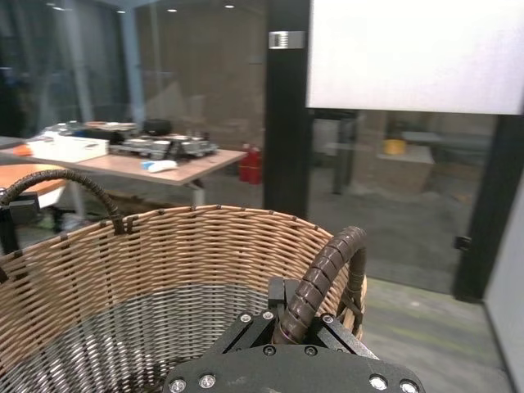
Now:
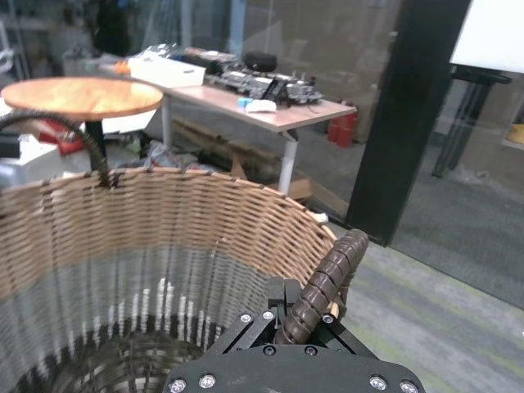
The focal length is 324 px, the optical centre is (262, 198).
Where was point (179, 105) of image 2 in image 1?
hidden
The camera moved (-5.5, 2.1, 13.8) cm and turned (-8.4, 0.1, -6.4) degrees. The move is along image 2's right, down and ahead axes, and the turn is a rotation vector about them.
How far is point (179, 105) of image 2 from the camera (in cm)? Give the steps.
Same point in image 1: hidden, so can't triangulate
Depth by eye ~ 294.7 cm
